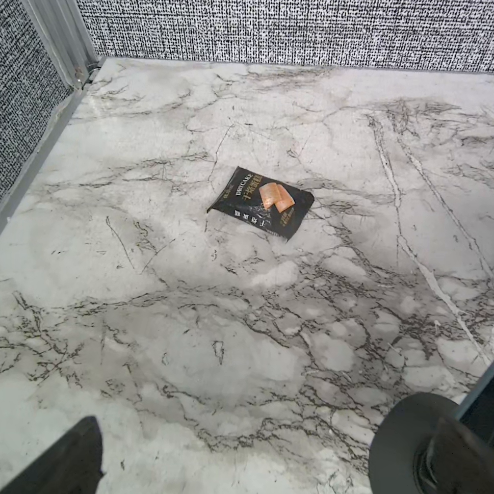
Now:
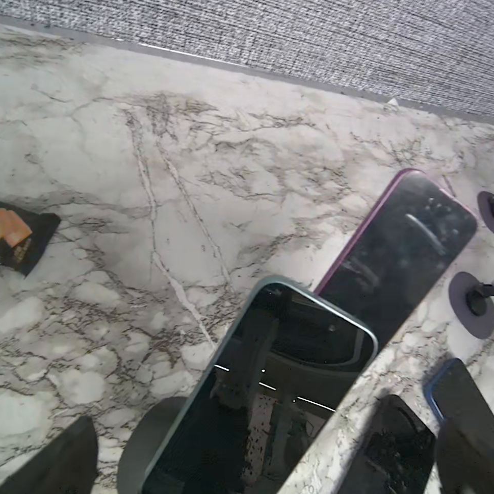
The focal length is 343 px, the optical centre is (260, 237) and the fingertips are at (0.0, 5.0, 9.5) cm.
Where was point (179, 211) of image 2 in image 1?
[425, 200]
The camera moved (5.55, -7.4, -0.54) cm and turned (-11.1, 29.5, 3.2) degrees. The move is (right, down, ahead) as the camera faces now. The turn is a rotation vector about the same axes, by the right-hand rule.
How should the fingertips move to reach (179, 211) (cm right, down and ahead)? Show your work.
Match in image 1: (425, 200)
Lens distortion: small
Corrected for the turn = (425, 200) rotated by (11.1, -29.5, -3.2) degrees = (235, 132)
Disparity in y = 132 - 211 = -79 px
Pixels from centre = 132 - 237 = -105 px
Depth = (focal length * move down - pixels from centre * move ahead) / disparity = (343 * (-7.4) - (-105) * (-0.54)) / (-79) = (-2538.2 - 56.7) / (-79) = -2594.9 / (-79) = 32.8 cm
Right of the camera: about -7.8 cm
Down from the camera: about -2.3 cm
Offset = (right, down, depth) - fingertips = (-7.8, -2.3, 32.8) - (0.0, 5.0, 9.5) = (-7.8, -7.3, 23.3) cm
Between the fingers? no
